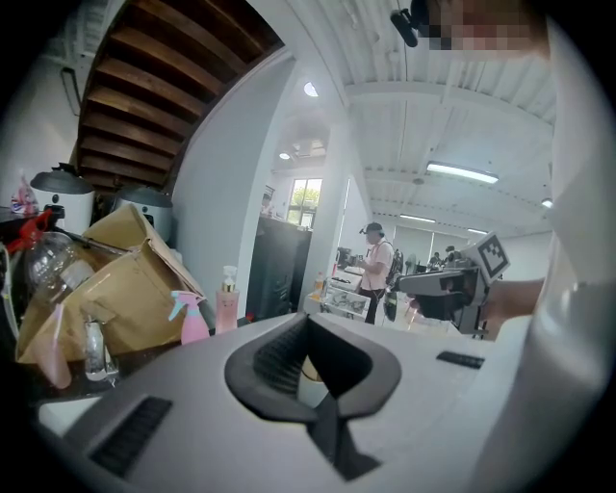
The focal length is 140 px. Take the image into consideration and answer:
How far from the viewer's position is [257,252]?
1.016 metres

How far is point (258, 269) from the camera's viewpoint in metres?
1.030

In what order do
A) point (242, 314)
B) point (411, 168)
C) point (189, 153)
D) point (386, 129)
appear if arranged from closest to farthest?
point (242, 314), point (189, 153), point (386, 129), point (411, 168)

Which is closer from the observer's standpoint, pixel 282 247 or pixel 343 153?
pixel 282 247

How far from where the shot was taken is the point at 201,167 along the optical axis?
3.551ft

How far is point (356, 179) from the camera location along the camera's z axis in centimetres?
289.6

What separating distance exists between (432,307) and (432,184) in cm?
349.5

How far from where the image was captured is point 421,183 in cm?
211.6

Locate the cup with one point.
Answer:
(311, 376)

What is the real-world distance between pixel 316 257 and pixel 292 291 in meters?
0.453

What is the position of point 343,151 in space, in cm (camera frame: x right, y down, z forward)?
(39.2, -101.5, 141.3)

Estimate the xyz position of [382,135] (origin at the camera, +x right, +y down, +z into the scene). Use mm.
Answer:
(1144, -1657, 1758)

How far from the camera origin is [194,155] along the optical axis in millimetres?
1226

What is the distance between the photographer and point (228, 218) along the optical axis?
804 mm

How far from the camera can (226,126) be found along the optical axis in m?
0.954

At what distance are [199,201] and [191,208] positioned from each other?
0.194 m

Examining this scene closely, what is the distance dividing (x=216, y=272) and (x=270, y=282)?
1.351ft

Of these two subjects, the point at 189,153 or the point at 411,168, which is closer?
the point at 189,153
